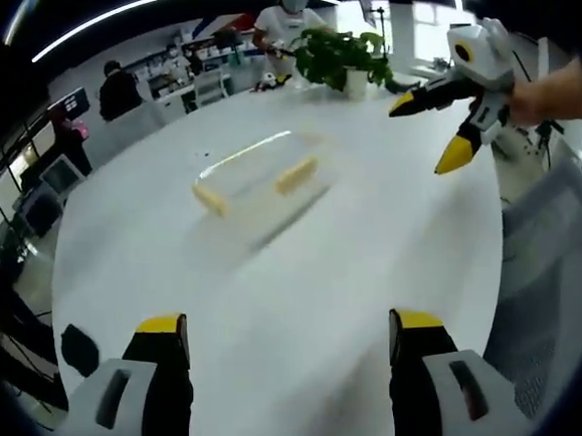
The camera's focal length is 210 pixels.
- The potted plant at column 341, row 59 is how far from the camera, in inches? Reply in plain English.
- Seen from the camera, the potted plant at column 341, row 59 lies at a depth of 21.7 inches.
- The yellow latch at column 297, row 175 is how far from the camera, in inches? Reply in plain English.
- Seen from the camera, the yellow latch at column 297, row 175 lies at a depth of 9.1 inches.
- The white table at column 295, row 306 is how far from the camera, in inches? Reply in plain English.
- Seen from the camera, the white table at column 295, row 306 lies at a depth of 7.6 inches.
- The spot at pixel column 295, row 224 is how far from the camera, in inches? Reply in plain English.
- Seen from the camera, the spot at pixel column 295, row 224 lies at a depth of 10.6 inches.
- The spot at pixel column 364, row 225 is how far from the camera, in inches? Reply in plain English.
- Seen from the camera, the spot at pixel column 364, row 225 lies at a depth of 10.0 inches.
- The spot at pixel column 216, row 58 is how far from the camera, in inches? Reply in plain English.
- Seen from the camera, the spot at pixel column 216, row 58 lies at a depth of 133.5 inches.
